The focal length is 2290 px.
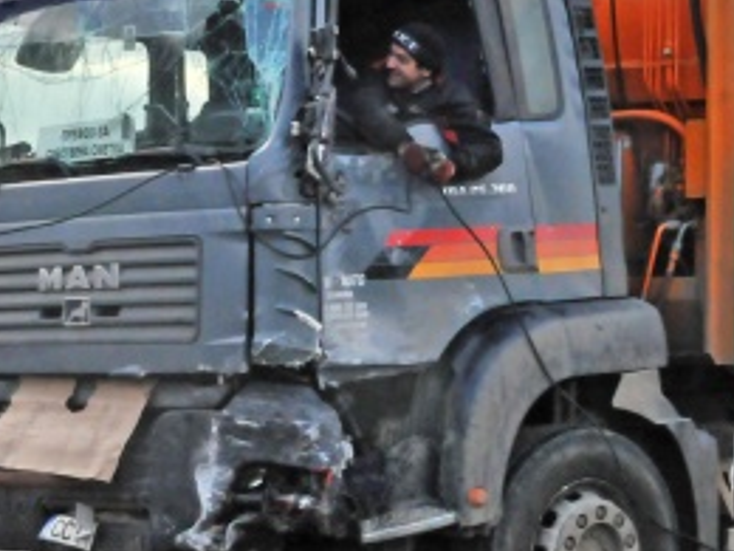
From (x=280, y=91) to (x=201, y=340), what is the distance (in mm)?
941

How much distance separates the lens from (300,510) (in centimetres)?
838

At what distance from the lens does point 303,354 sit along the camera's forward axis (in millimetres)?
8303

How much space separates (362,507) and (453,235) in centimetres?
108

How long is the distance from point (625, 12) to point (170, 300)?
2648 millimetres

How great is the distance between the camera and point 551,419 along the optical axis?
30.1 feet

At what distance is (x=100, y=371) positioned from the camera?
8.70 metres

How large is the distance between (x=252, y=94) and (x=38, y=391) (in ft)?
5.04

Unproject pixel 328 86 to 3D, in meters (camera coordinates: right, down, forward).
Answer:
(-0.14, -0.68, 8.31)

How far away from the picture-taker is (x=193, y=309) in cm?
840

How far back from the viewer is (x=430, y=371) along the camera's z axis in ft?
28.6

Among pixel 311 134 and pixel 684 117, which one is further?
pixel 684 117

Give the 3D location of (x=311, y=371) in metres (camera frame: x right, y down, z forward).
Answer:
(-0.20, 0.35, 8.41)

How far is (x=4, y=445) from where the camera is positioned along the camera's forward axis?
29.5 ft

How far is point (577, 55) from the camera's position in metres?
9.23

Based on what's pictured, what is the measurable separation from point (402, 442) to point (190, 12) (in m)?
1.79

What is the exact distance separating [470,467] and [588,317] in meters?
0.92

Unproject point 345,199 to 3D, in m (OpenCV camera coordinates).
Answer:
(-0.08, -0.28, 8.40)

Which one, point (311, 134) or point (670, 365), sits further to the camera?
point (670, 365)

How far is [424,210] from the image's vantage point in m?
8.64
